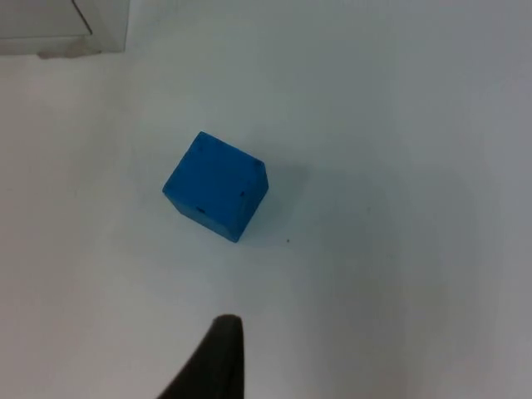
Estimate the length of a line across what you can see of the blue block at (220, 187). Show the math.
True size ≈ 6.3 cm
Edge pixels: (179, 164), (257, 207)
Size in pixels = √((257 - 179)² + (207 - 164)²) = 89 px
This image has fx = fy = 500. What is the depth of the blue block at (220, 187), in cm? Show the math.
Distance from the camera = focal length × true size / size in pixels = 500 × 6.3 / 89 = 35.4 cm
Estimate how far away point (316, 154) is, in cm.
37.9
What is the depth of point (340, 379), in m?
0.328
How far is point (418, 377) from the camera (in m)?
0.325
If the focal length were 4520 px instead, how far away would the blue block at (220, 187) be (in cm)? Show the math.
Distance from the camera = focal length × true size / size in pixels = 4520 × 6.3 / 89 = 320.0 cm
